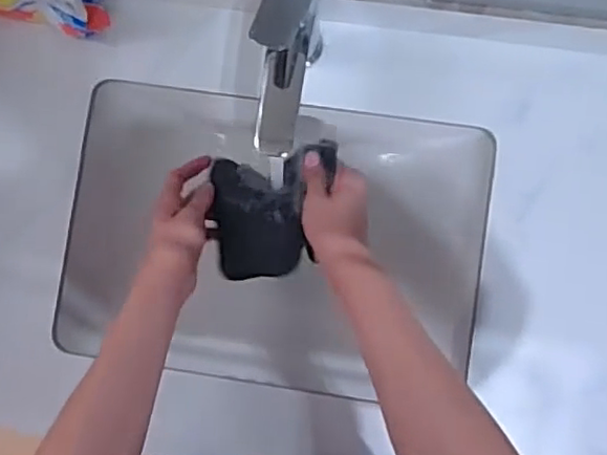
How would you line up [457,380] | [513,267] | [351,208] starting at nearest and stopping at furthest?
[457,380]
[351,208]
[513,267]

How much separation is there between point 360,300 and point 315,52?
28.1 centimetres

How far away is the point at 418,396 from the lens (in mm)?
511

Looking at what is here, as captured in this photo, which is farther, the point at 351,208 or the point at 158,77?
the point at 158,77

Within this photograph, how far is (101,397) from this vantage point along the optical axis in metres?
0.495

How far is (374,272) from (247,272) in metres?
0.150

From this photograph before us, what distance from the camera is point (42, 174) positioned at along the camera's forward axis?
69.2 cm

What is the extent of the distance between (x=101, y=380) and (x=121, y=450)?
55mm

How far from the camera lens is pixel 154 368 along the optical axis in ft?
1.821

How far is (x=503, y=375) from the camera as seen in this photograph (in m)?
0.684

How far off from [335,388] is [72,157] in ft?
1.251

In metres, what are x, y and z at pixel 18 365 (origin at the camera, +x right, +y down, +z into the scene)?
(-0.307, 0.148, 0.693)

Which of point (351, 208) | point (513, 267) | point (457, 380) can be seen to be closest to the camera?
point (457, 380)

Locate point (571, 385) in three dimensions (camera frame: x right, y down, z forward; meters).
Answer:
(0.274, 0.161, 0.685)

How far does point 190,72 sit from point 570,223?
0.435 meters

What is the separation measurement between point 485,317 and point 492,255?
0.064 m

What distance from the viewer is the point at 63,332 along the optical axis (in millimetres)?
692

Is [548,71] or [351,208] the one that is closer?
[351,208]

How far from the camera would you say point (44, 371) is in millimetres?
697

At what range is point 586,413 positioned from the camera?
26.89 inches

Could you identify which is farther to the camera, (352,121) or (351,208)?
(352,121)

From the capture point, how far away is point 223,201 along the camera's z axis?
656mm

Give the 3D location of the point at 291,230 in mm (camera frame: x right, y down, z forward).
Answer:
(-12, 2, 650)
